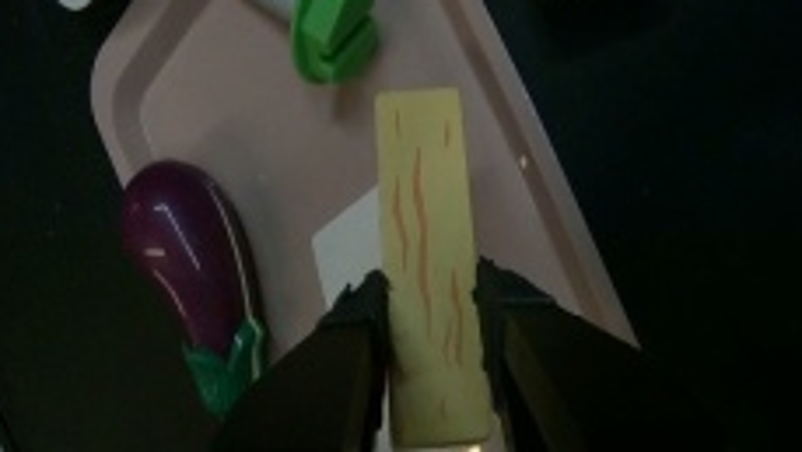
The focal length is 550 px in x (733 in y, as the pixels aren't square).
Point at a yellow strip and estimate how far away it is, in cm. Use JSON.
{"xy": [439, 387], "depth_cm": 12.9}
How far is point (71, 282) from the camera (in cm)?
25.6
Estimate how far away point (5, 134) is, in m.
0.262
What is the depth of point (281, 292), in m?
0.221
